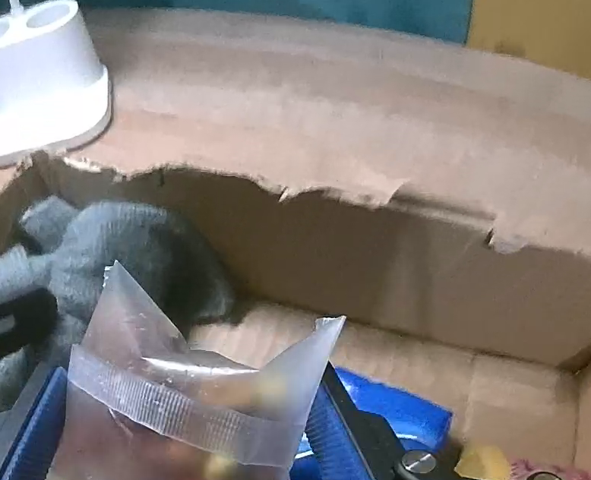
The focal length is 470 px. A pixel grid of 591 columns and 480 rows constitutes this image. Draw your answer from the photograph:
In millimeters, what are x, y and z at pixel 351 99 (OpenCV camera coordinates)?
(41, -94, 308)

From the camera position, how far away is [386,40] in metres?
0.365

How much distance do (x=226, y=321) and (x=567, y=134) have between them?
0.893 feet

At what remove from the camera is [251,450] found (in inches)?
3.88

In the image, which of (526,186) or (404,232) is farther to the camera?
(526,186)

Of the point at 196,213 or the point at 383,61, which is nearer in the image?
the point at 196,213

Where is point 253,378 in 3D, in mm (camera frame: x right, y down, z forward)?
(-9, 32, 105)

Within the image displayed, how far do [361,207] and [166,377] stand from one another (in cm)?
8.1

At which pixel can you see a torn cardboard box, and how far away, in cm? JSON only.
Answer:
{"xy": [418, 251], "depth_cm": 15.6}

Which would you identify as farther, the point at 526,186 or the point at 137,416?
the point at 526,186

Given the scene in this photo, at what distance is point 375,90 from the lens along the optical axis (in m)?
0.318

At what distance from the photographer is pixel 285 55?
34.6 cm

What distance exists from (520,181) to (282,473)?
0.232m

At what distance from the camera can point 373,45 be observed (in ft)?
1.173

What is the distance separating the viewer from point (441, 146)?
0.280m

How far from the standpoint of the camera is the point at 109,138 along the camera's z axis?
0.930 ft

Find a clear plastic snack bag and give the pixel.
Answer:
(190, 433)

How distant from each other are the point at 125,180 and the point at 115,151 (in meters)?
0.122

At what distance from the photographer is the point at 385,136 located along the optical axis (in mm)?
285
